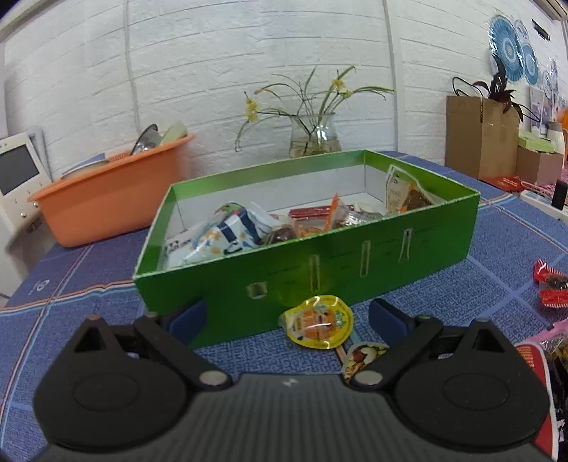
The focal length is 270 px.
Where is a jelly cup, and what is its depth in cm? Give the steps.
Location: (320, 322)
Endpoints: (291, 341), (350, 308)
Span in the image = √((350 - 291)² + (341 - 308)²) = 68 px
True span ≈ 4.5 cm
Depth = focal length · true span / span in the image = 270 · 4.5 / 68 = 17.9 cm
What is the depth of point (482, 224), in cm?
27.9
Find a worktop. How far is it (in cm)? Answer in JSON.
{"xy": [89, 277], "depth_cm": 26.5}
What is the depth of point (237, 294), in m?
0.158
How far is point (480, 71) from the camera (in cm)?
63.1
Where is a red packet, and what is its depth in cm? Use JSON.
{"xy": [309, 213], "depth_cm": 30.7}
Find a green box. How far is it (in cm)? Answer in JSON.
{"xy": [355, 263], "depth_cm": 17.6}
